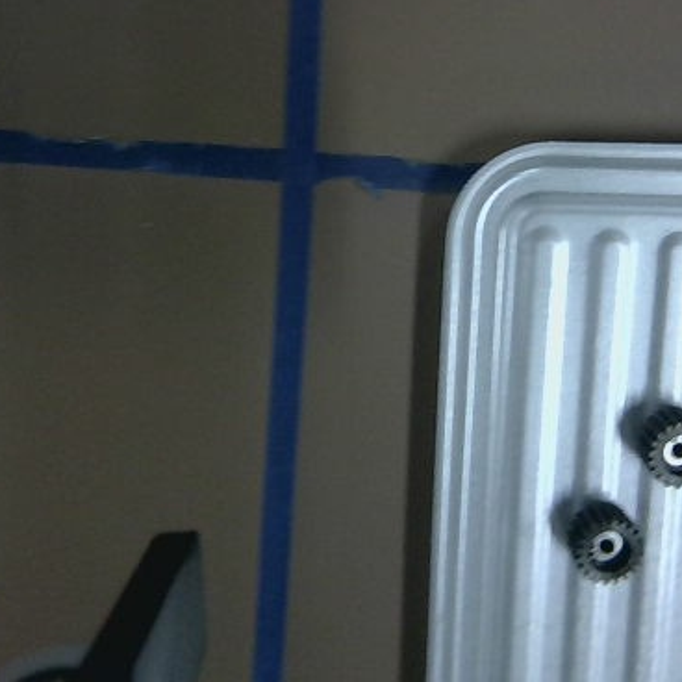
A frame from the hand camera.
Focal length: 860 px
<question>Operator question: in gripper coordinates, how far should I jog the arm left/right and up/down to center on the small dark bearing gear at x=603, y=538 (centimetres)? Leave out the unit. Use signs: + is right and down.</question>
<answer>5.1, 4.5</answer>
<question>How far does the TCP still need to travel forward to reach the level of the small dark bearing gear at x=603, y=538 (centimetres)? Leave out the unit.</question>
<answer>9.8</answer>
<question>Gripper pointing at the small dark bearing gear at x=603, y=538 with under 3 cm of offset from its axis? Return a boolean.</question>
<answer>False</answer>
